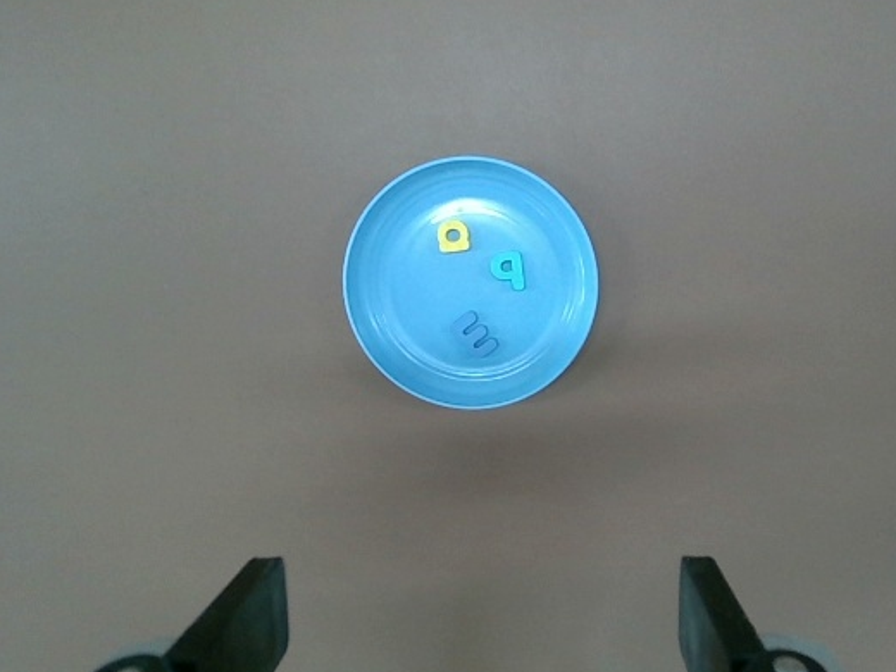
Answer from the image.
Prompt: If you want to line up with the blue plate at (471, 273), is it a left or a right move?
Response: Should be left.

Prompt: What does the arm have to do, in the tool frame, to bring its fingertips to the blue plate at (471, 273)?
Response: It's 35 mm to the left, 66 mm up and 379 mm forward.

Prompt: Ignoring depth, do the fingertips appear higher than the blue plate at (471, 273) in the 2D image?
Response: No.

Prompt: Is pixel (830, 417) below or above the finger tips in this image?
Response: In the image, pixel (830, 417) is above the finger tips.

